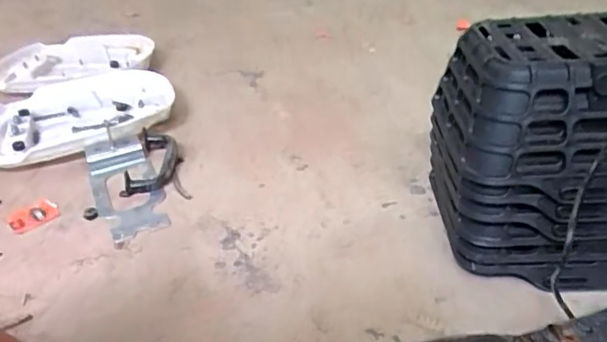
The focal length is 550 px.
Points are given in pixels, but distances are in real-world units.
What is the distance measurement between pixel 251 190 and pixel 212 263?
160 millimetres

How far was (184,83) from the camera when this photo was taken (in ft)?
3.99

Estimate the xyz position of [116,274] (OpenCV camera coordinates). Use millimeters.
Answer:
(-244, 135, 724)

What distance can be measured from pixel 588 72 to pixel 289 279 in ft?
1.34

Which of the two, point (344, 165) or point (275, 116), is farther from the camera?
point (275, 116)

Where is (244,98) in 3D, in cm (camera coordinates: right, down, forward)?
(-11.4, -14.1, 108.5)

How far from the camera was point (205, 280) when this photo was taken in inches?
27.08

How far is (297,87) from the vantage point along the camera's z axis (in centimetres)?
106.5

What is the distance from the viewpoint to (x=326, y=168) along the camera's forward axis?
2.861 ft

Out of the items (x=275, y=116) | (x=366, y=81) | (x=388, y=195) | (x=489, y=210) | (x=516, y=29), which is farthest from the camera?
(x=366, y=81)

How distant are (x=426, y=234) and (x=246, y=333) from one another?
26.7 cm

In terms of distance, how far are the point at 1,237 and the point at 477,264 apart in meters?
0.65

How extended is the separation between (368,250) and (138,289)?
0.30 meters

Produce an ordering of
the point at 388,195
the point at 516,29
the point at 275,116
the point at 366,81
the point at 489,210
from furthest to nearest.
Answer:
the point at 366,81 → the point at 275,116 → the point at 388,195 → the point at 516,29 → the point at 489,210

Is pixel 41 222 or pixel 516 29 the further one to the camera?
pixel 41 222

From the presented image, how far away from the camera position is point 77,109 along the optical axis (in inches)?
40.82

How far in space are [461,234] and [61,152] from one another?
2.102 ft

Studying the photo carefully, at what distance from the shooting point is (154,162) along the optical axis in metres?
0.93

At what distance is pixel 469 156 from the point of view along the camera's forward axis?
1.955 feet

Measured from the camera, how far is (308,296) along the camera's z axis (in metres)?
0.67

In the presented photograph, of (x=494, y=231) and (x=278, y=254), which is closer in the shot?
(x=494, y=231)

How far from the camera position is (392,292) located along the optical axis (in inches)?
25.78

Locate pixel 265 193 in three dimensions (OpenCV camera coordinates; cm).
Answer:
(-5.6, 3.4, 82.4)
